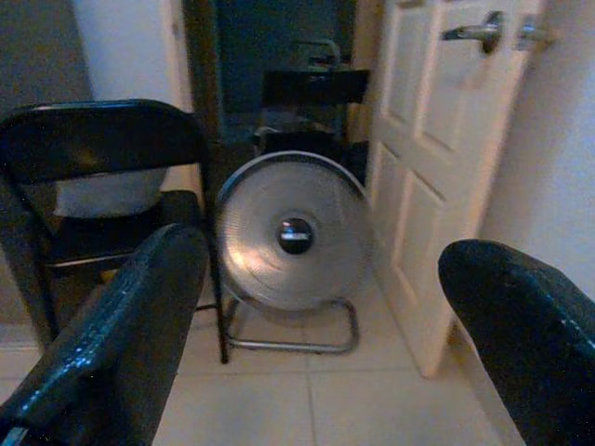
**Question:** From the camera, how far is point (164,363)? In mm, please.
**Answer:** 72

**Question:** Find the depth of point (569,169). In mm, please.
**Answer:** 636

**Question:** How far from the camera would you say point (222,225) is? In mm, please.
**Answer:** 980

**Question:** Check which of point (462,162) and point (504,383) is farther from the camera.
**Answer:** point (462,162)

